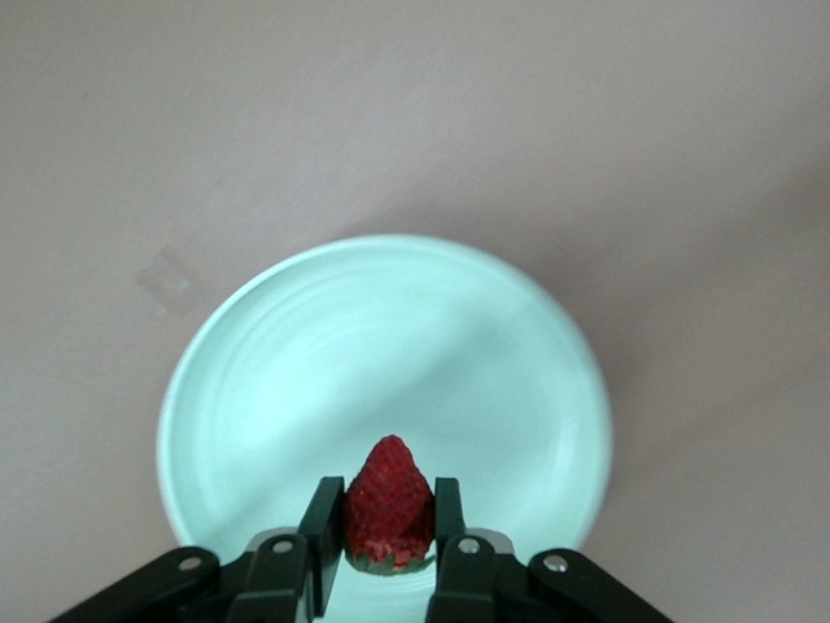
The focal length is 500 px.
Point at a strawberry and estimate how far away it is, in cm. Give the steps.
Location: (387, 508)
Opposite edges: (389, 436), (389, 574)
Size in pixels = 574 - 436 = 138 px
Actual size: about 4.2 cm
Depth = focal length * actual size / size in pixels = 500 * 4.2 / 138 = 15.2 cm
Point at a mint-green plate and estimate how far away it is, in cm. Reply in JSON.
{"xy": [260, 377], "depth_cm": 23.1}
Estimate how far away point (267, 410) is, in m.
0.235
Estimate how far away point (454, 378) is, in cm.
23.9
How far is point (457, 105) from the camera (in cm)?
22.5
